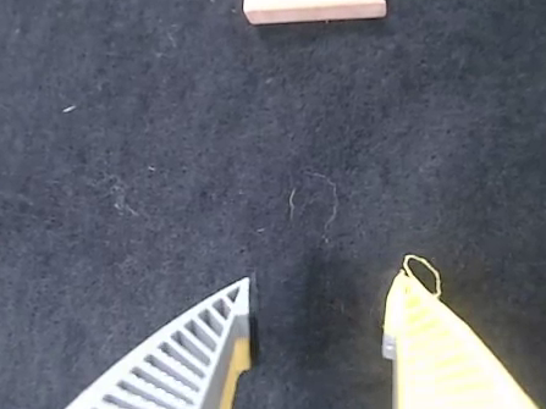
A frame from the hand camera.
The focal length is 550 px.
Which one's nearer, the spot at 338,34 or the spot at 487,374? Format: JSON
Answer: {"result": "spot at 487,374"}
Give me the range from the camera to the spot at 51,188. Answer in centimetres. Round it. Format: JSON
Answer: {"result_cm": 17}
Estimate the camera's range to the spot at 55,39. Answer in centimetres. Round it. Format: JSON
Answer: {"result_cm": 17}
